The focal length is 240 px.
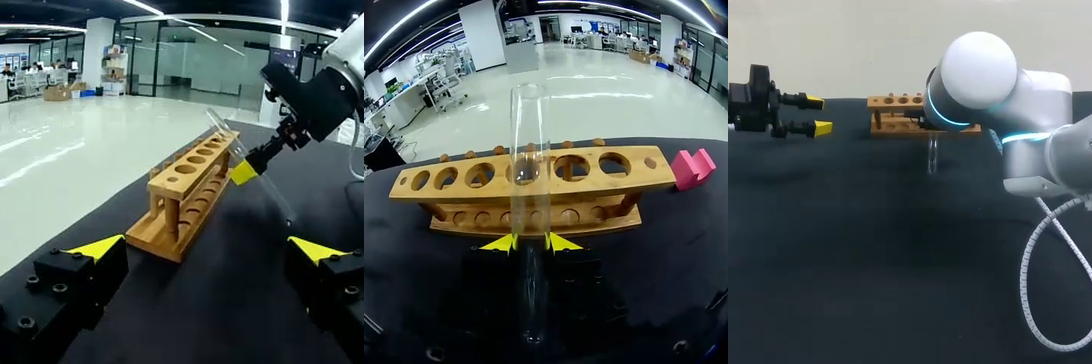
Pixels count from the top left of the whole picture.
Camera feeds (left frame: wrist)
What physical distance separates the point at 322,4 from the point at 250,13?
1856 millimetres

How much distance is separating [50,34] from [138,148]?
233.56 inches

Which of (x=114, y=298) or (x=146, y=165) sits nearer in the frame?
(x=114, y=298)

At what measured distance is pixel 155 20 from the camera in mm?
5150

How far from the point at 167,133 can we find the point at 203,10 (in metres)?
3.598

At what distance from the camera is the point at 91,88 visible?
5.987 m

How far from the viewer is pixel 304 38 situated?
4.424m

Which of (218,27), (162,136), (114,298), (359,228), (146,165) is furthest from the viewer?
(218,27)

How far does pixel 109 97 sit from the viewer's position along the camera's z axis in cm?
585.4

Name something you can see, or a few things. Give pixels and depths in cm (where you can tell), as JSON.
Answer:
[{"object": "rack", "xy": [186, 189], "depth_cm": 22.0}, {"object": "tube", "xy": [224, 131]}]

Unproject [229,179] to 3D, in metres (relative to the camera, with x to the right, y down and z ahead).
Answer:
(0.088, -0.004, 0.428)

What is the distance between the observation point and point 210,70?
5.412 metres

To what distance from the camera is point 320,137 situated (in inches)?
9.26

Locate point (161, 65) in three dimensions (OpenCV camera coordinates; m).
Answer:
(-0.603, -3.034, 5.612)

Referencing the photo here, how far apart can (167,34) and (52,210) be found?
17.993 feet

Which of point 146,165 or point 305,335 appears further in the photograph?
point 146,165

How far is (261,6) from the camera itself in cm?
367.7

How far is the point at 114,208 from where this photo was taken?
1.074 feet
